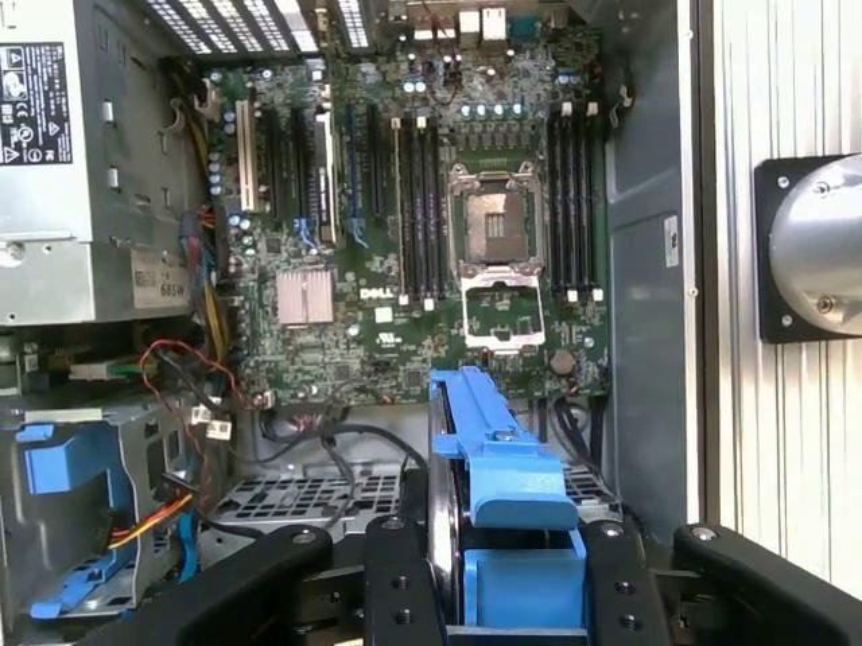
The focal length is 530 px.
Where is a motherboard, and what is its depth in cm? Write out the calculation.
Pixel: (408, 198)
Endpoints: (224, 224), (603, 209)
Size in the image = √((603 - 224)² + (224 - 209)²) = 379 px
Physical size ≈ 31.1 cm
Distance from the camera = focal length × physical size / size in the image = 530 × 31.1 / 379 = 43.5 cm
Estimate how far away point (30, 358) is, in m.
0.318
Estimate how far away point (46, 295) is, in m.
0.289
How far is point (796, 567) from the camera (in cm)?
9.0
